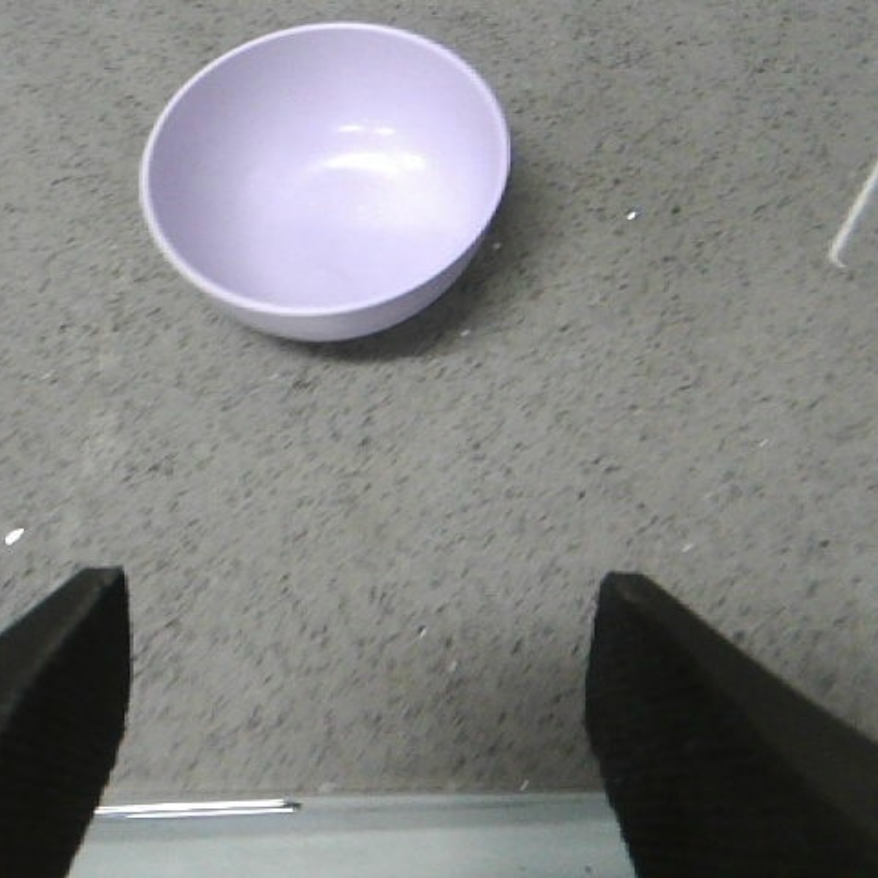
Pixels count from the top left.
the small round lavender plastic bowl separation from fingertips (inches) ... 11
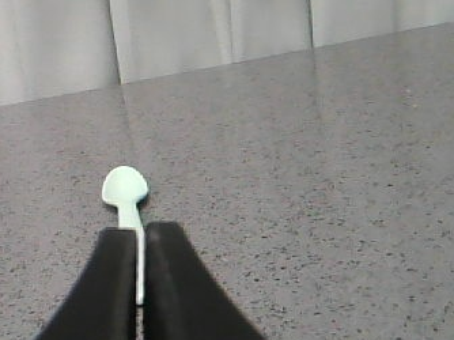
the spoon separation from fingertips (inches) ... 14
